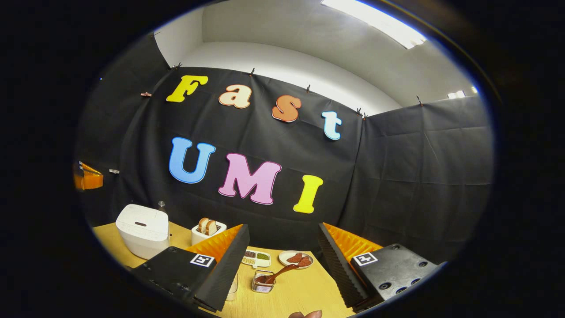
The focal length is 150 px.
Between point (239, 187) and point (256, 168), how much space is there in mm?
174

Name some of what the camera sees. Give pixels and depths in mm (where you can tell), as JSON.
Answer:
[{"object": "white rice cooker", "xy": [142, 229]}, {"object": "wooden spoon", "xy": [281, 270]}, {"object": "wooden table", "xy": [304, 291]}, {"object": "clear chopstick holder", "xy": [264, 283]}, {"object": "white toaster", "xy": [200, 238]}, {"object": "small divided dish", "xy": [255, 257], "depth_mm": 576}]

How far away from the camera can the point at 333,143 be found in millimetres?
1073

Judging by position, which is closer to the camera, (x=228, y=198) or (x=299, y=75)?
(x=228, y=198)

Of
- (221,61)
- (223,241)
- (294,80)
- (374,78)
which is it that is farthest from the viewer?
(374,78)

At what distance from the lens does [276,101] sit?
0.995 m

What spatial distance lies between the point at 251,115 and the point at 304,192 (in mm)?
708

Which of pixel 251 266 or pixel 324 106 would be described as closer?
pixel 251 266

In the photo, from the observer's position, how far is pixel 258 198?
33.89 inches

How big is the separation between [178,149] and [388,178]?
1.467m

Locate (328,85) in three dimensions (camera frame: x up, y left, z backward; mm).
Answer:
(1020, -532, -1381)

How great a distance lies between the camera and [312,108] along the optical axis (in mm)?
1074

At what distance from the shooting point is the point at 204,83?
85.2cm

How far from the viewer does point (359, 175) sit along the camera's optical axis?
40.75 inches

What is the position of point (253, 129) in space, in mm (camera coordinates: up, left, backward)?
(253, 198, -917)

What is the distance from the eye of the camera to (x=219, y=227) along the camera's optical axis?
24.06 inches

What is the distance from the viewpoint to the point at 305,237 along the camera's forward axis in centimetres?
89.4

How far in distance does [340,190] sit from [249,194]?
67.7cm
